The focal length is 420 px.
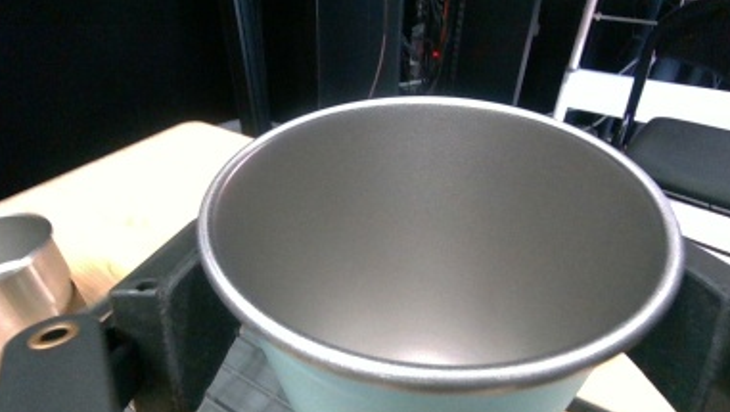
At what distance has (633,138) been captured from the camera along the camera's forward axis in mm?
968

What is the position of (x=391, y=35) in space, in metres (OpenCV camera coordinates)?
(0.092, -0.575, 1.406)

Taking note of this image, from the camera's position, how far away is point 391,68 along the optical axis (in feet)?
4.852

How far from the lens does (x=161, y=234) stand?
0.399m

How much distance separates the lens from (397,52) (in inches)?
57.29

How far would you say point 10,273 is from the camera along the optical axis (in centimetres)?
23.9

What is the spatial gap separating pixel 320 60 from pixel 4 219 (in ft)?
3.747

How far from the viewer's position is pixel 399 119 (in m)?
0.112

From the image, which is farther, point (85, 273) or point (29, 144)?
point (29, 144)

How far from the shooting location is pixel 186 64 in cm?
133.7

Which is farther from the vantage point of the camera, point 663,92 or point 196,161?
point 663,92

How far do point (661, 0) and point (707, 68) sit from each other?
1.041 m

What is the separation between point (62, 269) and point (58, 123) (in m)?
1.036

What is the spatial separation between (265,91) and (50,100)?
2.110ft

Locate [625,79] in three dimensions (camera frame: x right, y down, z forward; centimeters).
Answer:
(95.8, -46.5, 150.1)

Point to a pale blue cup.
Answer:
(439,269)

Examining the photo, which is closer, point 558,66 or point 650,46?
point 650,46

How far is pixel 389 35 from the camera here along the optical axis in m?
1.405
